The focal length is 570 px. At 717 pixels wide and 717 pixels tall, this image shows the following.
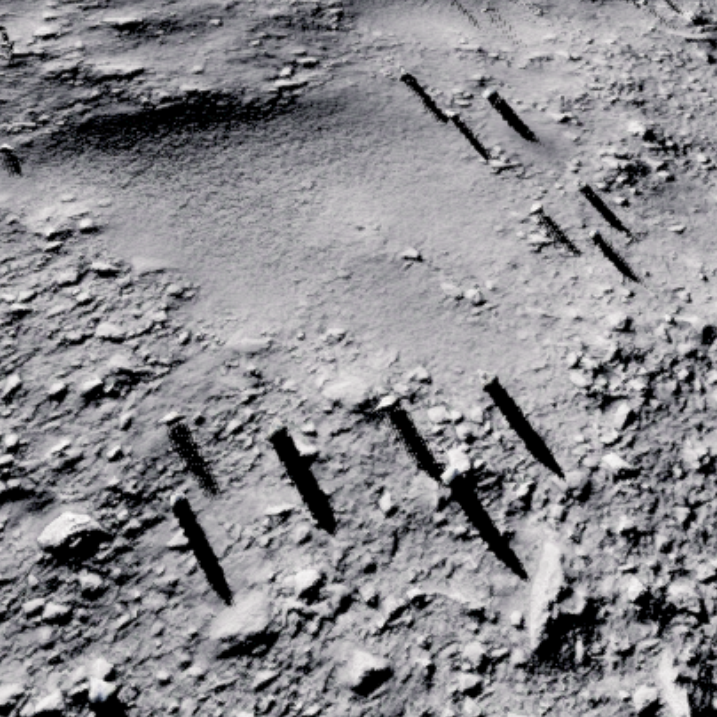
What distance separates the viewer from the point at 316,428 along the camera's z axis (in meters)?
1.20

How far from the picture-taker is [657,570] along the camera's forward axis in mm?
1126

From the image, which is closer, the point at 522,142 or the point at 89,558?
the point at 89,558

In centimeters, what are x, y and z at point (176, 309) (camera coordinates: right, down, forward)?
(-44, -12, 134)

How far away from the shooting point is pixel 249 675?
0.92 meters

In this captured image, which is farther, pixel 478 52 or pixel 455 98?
pixel 478 52

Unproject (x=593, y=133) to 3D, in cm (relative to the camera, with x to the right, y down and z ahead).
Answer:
(83, -80, 208)

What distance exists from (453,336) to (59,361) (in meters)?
0.91

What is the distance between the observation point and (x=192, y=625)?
947 millimetres

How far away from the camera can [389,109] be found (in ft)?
6.65

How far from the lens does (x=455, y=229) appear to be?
1649 mm

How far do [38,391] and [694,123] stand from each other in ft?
7.88

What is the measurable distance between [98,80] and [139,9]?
63 centimetres

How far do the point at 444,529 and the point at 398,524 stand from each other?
0.29ft

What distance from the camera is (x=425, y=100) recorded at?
2.10 meters

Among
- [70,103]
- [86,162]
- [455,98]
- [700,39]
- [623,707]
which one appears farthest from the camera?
[700,39]

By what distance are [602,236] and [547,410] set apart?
68cm

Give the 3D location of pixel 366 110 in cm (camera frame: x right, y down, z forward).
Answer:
(2, -88, 200)

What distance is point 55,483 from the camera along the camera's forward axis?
1.05 m

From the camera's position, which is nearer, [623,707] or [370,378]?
[623,707]

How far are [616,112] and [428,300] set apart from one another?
1331 mm

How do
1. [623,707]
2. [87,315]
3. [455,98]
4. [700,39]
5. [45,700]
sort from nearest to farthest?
1. [45,700]
2. [623,707]
3. [87,315]
4. [455,98]
5. [700,39]

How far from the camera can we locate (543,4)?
9.27 feet
